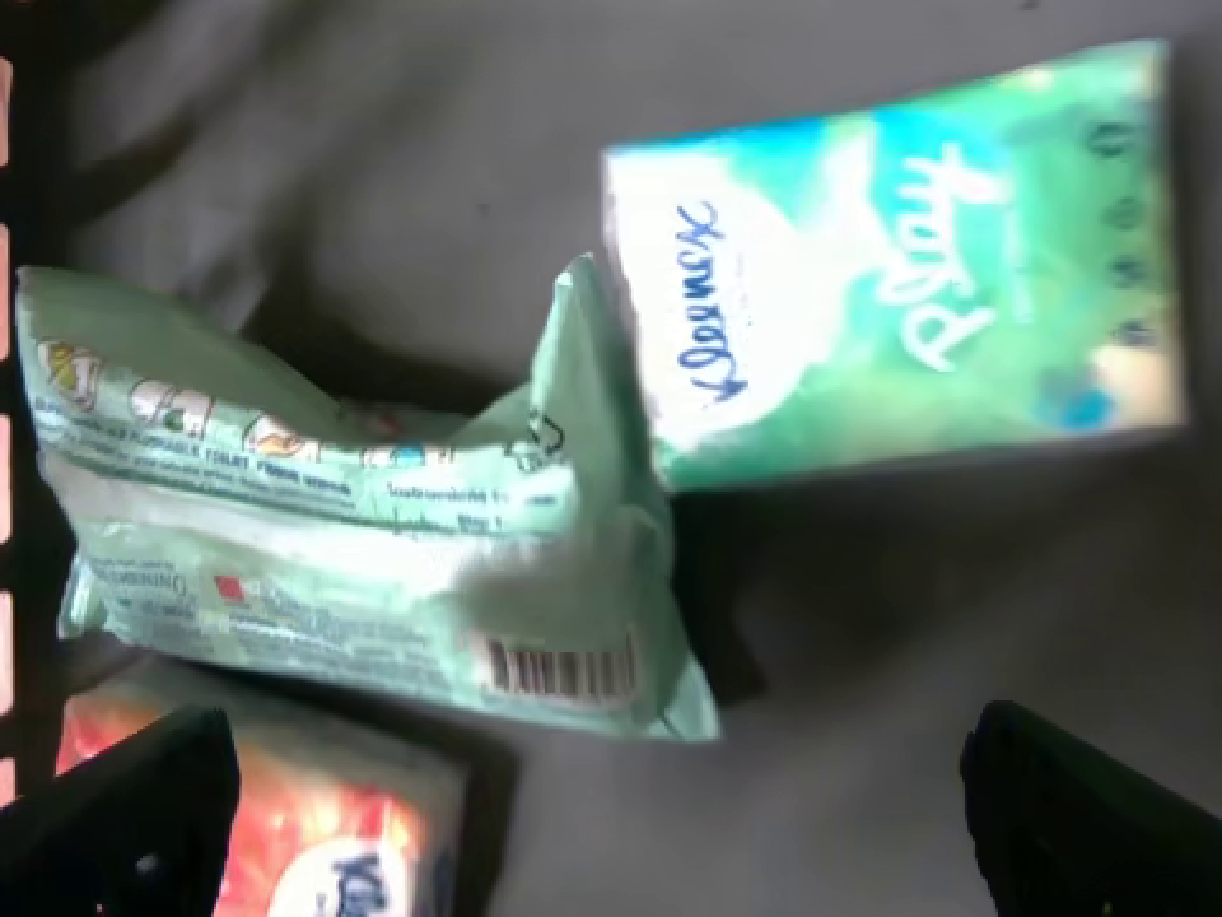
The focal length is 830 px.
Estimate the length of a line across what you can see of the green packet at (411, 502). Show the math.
Actual span ≈ 10.1 cm
Endpoints: (64, 511), (664, 497)
Span in the image = sqrt((664 - 64)^2 + (511 - 497)^2) = 600 px
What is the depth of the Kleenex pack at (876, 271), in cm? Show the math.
Actual span ≈ 7.6 cm
Endpoints: (626, 305), (1168, 232)
Span in the image = sqrt((1168 - 626)^2 + (305 - 232)^2) = 547 px
Distance from the camera = focal length * actual span / span in the image = 830 * 7.6 / 547 = 11.5 cm
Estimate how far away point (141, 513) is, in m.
0.14
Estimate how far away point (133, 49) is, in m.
0.16
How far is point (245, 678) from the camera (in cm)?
16.9
